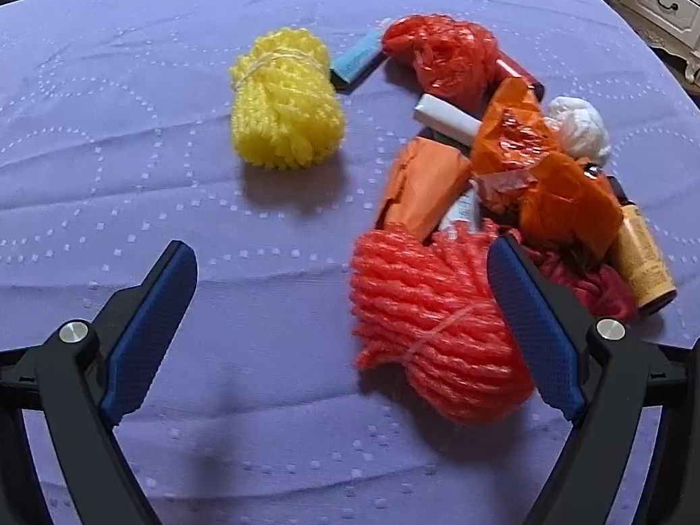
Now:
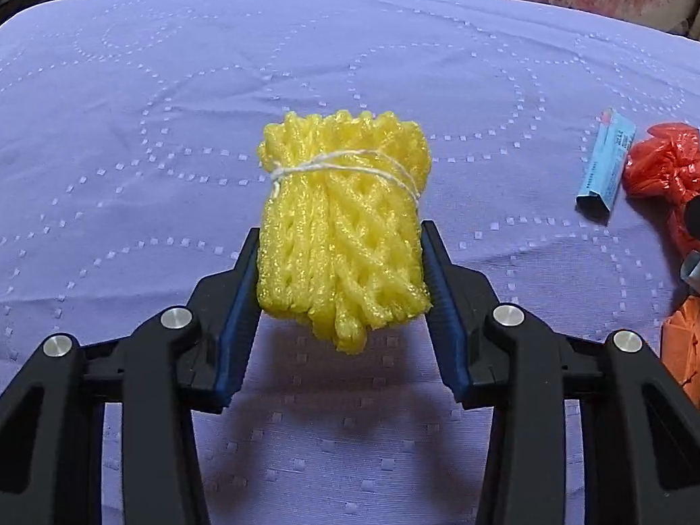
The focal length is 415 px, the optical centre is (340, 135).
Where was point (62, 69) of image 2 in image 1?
out of view
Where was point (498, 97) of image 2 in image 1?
[279, 20]
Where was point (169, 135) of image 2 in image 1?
[54, 75]
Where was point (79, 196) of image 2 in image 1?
out of view
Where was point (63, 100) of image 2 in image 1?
out of view
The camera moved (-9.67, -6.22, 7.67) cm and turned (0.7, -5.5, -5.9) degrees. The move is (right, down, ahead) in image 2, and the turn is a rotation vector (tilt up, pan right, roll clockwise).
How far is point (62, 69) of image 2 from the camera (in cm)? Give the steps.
In image 1: out of view, so can't triangulate
Estimated depth ≈ 24.1 cm
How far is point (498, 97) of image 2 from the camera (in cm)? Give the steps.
In image 1: (279, 20)
Lens distortion: too large to triangulate
Estimated depth ≈ 22.1 cm
